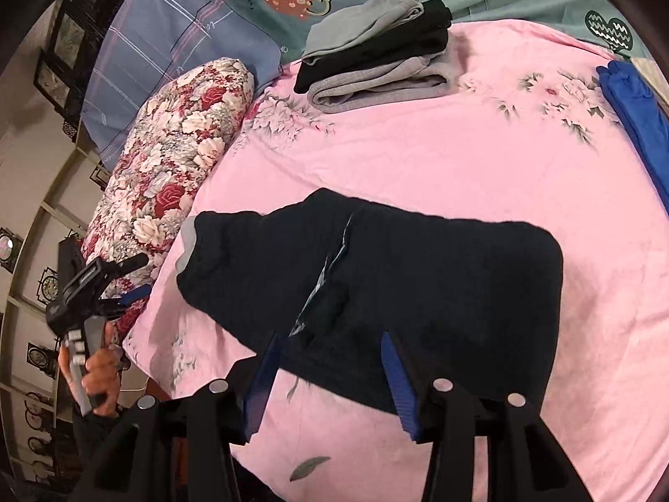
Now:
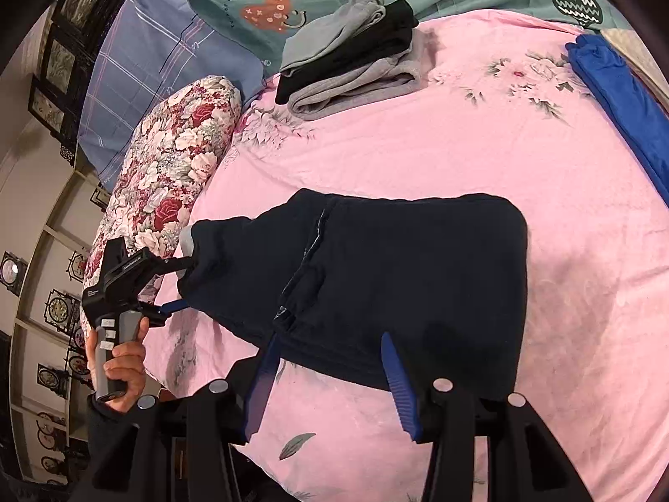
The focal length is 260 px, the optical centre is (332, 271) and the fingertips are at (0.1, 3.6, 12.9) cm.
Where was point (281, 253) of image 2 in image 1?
[297, 260]
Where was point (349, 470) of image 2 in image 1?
[364, 496]
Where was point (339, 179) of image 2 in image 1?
[363, 182]
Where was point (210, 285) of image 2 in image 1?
[213, 284]
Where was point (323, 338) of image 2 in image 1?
[343, 360]
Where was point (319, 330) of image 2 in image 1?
[340, 351]
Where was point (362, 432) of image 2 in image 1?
[380, 459]
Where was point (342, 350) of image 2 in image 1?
[367, 376]
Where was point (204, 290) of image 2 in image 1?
[207, 288]
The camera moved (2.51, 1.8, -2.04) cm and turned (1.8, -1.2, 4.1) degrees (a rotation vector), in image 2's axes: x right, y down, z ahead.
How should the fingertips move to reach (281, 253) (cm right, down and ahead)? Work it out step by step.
Match in image 1: (297, 260)
Lens distortion: small
Without the rotation = (297, 260) rotated by (-1.8, 1.2, -4.1) degrees = (302, 271)
Parallax in x = 302 - 281 = 21 px
Pixels from centre = 302 - 332 = -30 px
Depth = (focal length × move right - pixels from centre × move ahead) / parallax = (260 × 2.51 - (-30) × (-2.04)) / 21 = (652.6 - 61.2) / 21 = 591.4 / 21 = 28.2 cm
Right of the camera ≈ -5.7 cm
Down from the camera ≈ -1.9 cm
From the fingertips = (right, down, depth) - fingertips = (-5.7, -1.9, 28.2) - (0.1, 3.6, 12.9) = (-5.8, -5.5, 15.3) cm
Between the fingers? no
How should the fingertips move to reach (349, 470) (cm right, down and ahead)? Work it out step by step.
Match in image 1: (364, 496)
Lens distortion: too large to triangulate
Depth ≈ 14.7 cm
Right of the camera ≈ 1.2 cm
Down from the camera ≈ 14.3 cm
From the fingertips = (right, down, depth) - fingertips = (1.2, 14.3, 14.7) - (0.1, 3.6, 12.9) = (1.1, 10.7, 1.8) cm
Between the fingers? no
